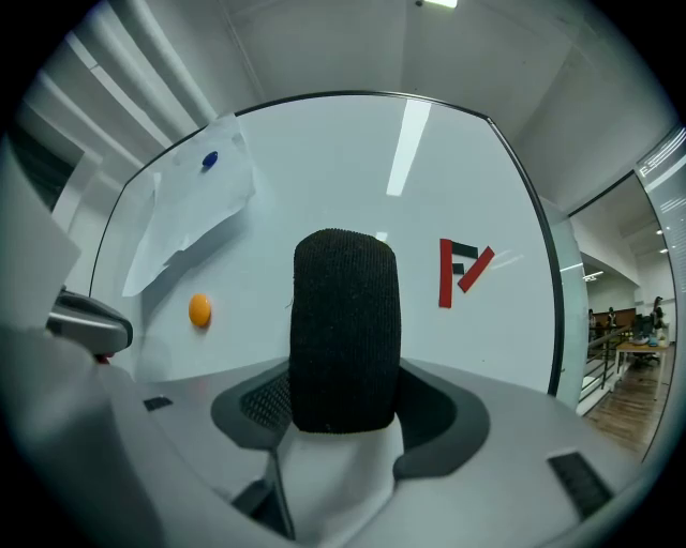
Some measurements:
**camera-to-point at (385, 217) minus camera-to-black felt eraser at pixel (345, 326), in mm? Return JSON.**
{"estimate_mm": 45}

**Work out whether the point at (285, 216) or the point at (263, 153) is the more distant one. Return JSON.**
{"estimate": "point at (263, 153)"}

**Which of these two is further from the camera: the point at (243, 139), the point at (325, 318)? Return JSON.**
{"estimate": "point at (243, 139)"}

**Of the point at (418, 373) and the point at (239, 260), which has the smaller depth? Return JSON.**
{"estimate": "point at (418, 373)"}

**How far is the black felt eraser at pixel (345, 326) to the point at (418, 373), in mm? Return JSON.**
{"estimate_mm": 47}

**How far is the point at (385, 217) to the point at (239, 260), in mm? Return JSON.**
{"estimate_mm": 135}

